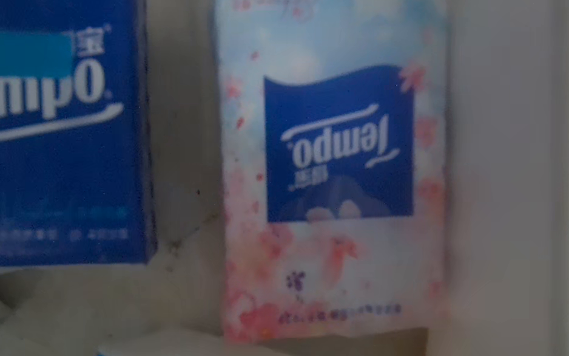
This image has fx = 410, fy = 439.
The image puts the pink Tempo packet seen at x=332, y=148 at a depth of 8.8 cm.
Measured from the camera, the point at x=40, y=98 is 7.8 cm away.
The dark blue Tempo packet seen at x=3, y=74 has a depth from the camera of 7.7 cm.
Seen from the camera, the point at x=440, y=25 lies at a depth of 9.4 cm.
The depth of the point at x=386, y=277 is 9.0 cm.
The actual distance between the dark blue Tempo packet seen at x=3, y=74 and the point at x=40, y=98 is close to 0.8 cm.
